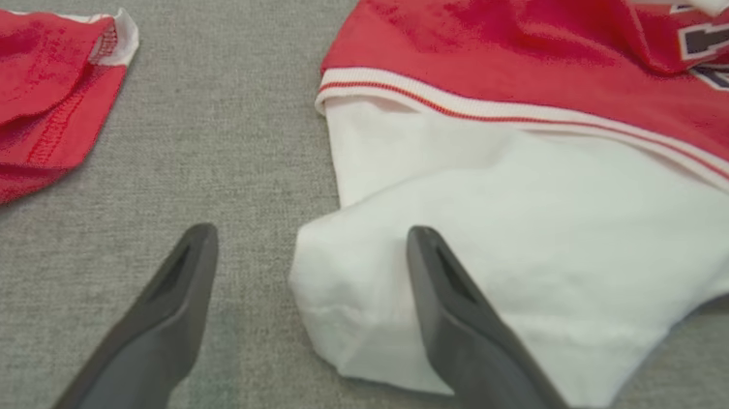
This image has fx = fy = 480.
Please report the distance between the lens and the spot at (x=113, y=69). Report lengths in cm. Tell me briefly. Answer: The camera is separated from the spot at (x=113, y=69) by 16.8 cm.
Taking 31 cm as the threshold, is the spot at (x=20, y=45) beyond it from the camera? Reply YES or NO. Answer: NO
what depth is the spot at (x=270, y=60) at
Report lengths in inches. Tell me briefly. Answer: The range from the camera to the spot at (x=270, y=60) is 7.4 in.
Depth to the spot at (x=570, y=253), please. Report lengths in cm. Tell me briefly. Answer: The spot at (x=570, y=253) appears at a camera distance of 11.3 cm.
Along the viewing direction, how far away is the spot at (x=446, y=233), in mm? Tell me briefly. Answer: The spot at (x=446, y=233) has a depth from the camera of 112 mm.
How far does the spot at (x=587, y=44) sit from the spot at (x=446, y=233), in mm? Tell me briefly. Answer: distance from the spot at (x=446, y=233) to the spot at (x=587, y=44) is roughly 128 mm
